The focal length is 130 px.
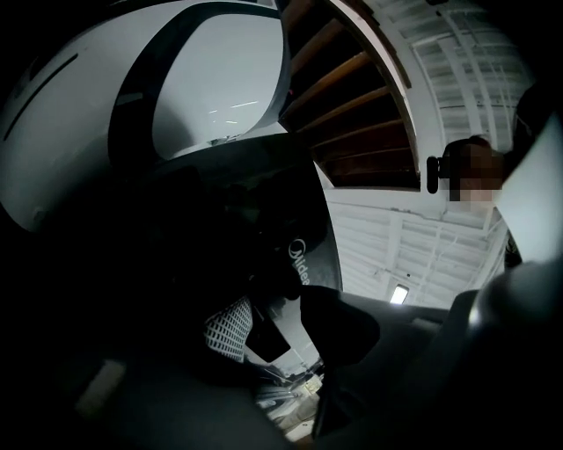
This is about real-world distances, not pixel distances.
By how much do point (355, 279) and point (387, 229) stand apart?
1769 mm

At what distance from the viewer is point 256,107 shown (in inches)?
10.51

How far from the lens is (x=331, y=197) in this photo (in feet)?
7.016

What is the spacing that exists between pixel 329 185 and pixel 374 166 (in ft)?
2.823

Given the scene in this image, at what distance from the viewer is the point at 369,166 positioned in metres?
1.336

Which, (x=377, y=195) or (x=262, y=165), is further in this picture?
(x=377, y=195)

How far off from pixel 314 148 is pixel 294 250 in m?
1.986

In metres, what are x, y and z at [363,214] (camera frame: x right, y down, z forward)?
(1.425, -0.159, 1.980)

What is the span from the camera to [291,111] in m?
1.244

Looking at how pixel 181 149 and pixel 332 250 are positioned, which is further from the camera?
pixel 181 149

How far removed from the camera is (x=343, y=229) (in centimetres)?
254.2

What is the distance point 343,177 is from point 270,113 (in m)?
1.930

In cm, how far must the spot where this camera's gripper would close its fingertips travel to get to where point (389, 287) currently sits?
301.4

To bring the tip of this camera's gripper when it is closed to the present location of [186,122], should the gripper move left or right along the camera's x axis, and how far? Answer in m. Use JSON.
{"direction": "left", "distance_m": 0.187}

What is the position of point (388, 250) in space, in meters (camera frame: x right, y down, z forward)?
(1.780, 0.442, 1.759)

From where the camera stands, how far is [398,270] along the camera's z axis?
5.551 feet

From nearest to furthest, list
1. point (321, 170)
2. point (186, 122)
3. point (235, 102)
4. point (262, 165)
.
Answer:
point (262, 165) < point (186, 122) < point (235, 102) < point (321, 170)

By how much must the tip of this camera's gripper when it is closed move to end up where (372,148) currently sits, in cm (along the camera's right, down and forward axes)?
(96.7, -82.3, 98.3)

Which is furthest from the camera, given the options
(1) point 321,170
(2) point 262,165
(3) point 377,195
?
(1) point 321,170

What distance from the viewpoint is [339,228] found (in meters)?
2.652

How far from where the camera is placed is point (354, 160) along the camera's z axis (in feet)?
4.852

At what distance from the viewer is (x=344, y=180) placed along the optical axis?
1914mm

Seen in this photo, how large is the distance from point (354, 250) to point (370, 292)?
1.171m

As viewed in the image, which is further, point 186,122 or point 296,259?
point 186,122

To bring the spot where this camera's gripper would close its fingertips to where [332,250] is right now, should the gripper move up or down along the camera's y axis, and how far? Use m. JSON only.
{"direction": "up", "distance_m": 0.027}

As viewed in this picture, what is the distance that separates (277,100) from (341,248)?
310.0 centimetres

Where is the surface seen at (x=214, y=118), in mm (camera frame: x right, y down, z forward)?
(-139, -233, 231)
